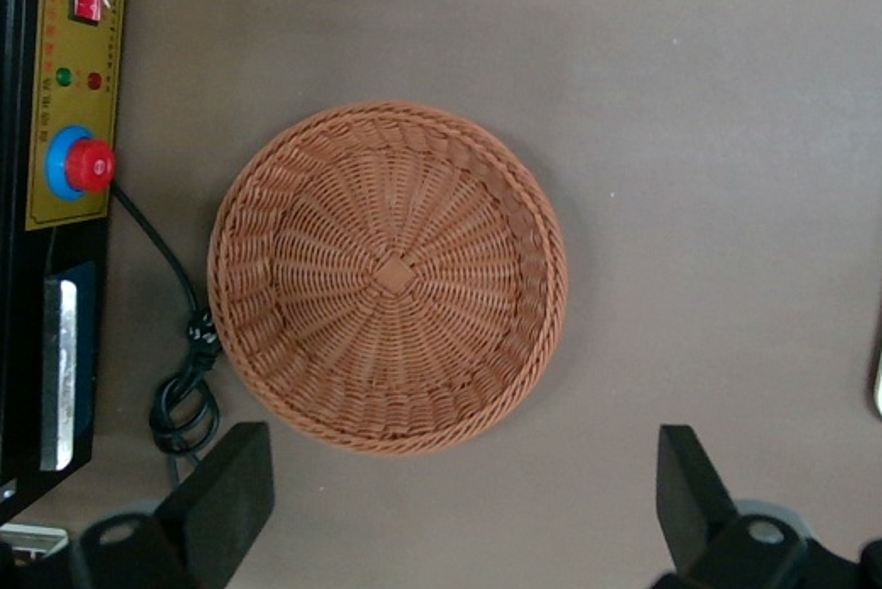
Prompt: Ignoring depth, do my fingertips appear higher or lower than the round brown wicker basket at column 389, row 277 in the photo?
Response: The fingertips are lower in the photo.

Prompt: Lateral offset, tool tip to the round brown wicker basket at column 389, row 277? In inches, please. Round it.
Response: That's 4in left.

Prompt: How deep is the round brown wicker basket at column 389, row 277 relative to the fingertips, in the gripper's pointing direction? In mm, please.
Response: I'd say 407mm.

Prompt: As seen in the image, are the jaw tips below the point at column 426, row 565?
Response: No.

